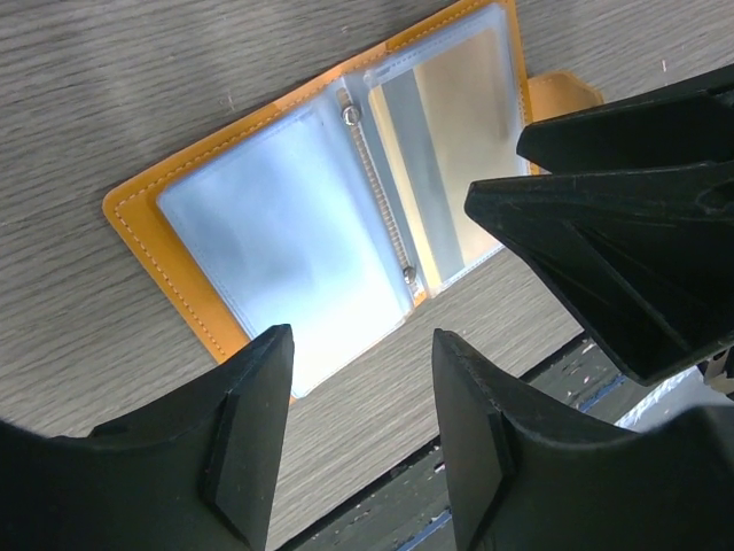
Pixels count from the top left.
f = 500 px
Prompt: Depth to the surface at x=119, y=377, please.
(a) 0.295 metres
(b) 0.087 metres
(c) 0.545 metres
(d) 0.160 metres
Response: d

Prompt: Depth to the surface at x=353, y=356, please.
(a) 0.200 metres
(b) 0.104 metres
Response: a

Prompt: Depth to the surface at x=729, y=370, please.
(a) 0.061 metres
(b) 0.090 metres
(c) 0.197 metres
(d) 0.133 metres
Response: d

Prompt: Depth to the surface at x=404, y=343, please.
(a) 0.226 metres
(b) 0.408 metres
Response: a

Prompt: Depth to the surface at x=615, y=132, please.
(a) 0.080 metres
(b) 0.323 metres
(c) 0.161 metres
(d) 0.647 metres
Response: c

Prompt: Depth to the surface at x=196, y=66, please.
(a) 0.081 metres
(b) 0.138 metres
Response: b

